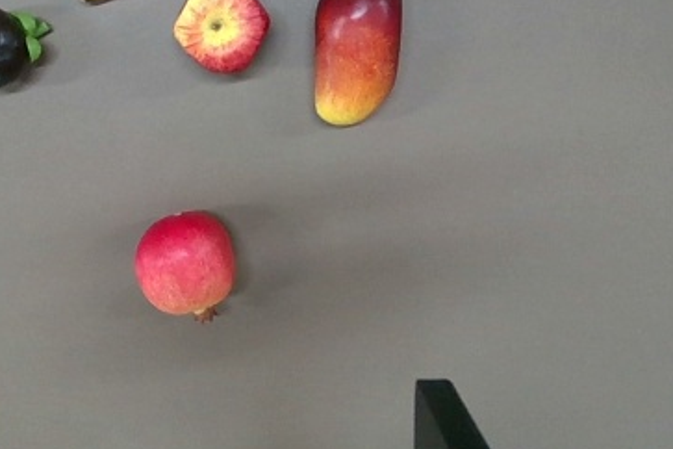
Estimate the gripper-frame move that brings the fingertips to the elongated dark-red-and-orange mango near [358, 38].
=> right: 3.3 in / up: 3.7 in / forward: 13.8 in
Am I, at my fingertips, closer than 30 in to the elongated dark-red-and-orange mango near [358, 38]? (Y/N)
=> Y
